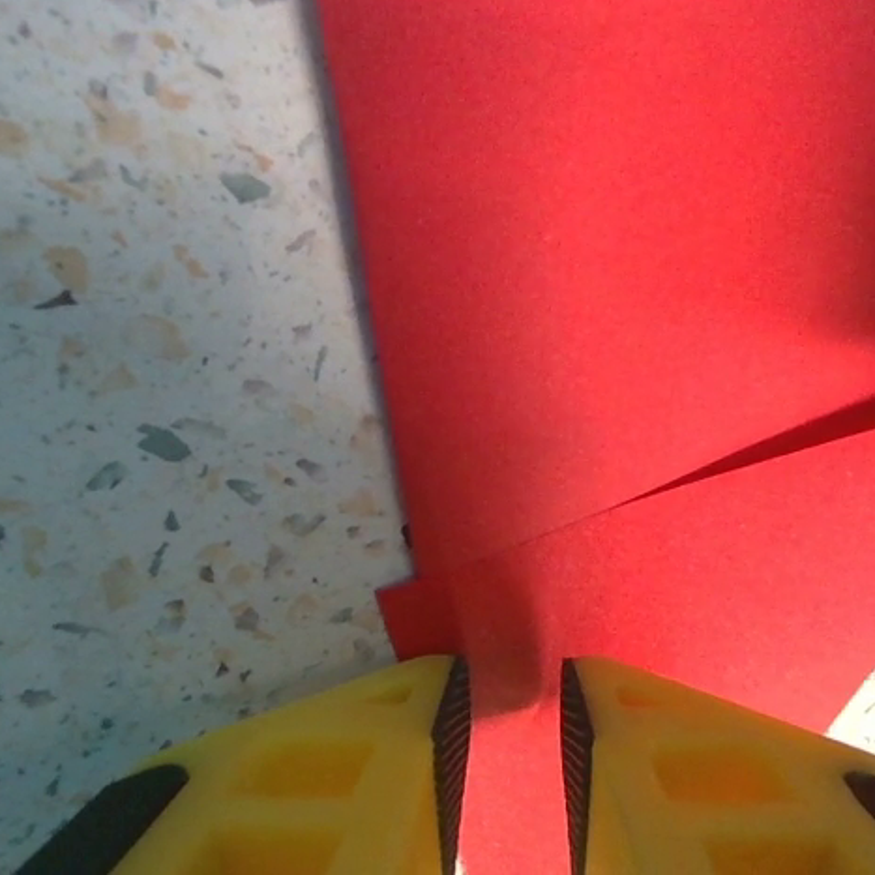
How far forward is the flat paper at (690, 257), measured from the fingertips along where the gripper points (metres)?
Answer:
0.023 m
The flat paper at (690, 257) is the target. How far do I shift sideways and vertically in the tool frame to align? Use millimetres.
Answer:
right: 21 mm, then up: 50 mm
